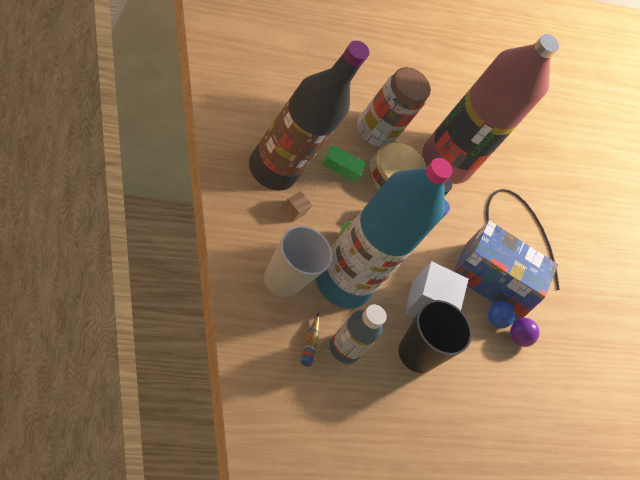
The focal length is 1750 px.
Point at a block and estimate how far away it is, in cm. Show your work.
Pixel: (296, 206)
Endpoints: (286, 214), (306, 198)
Span in pixels = √((306 − 286)² + (214 − 198)²) = 26 px
Actual span ≈ 3.7 cm
Depth = focal length × actual span ÷ span in pixels = 1750 × 3.7 ÷ 26 = 249.0 cm
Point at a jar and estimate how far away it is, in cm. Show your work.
Pixel: (394, 107)
Endpoints: (376, 94), (411, 120)
Span in pixels = √((411 − 376)² + (120 − 94)²) = 44 px
Actual span ≈ 6.5 cm
Depth = focal length × actual span ÷ span in pixels = 1750 × 6.5 ÷ 44 = 258.5 cm
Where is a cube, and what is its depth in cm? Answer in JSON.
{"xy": [436, 288], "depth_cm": 246.2}
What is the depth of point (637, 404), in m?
2.586
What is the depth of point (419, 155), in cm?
260.7
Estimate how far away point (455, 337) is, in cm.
244.1
